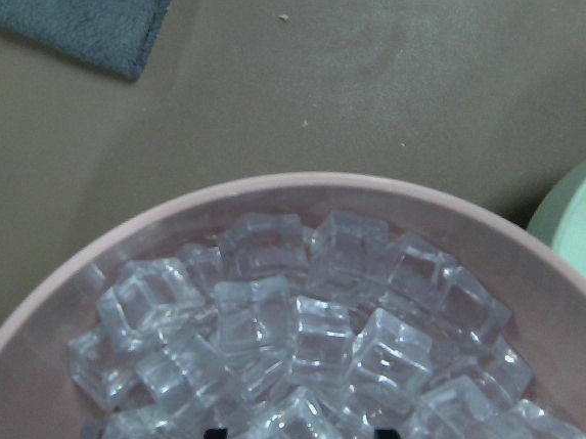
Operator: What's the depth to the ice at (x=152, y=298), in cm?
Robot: 15.2 centimeters
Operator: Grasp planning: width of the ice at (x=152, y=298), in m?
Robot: 0.030 meters
